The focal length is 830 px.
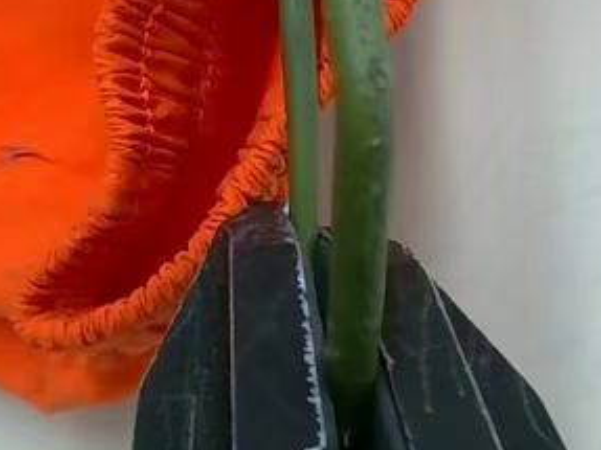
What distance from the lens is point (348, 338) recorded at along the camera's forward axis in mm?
68

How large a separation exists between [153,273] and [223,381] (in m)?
0.047

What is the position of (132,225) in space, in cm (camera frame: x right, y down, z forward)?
(-2.1, 0.0, 10.5)

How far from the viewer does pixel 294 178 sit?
0.089m

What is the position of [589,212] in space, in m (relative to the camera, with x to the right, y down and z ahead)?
(0.061, -0.003, 0.178)

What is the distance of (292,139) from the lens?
0.294 ft

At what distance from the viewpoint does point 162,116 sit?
0.341ft

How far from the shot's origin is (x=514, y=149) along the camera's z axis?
18.2 centimetres

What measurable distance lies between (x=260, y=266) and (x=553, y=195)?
0.120m

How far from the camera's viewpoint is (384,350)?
6.9cm

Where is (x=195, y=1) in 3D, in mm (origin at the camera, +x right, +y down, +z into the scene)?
(-14, -29, 106)

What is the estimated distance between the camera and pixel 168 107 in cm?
10.5

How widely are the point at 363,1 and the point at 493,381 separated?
32 mm

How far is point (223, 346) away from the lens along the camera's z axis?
0.223 ft

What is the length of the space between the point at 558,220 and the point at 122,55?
0.108 m

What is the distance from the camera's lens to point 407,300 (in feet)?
0.243
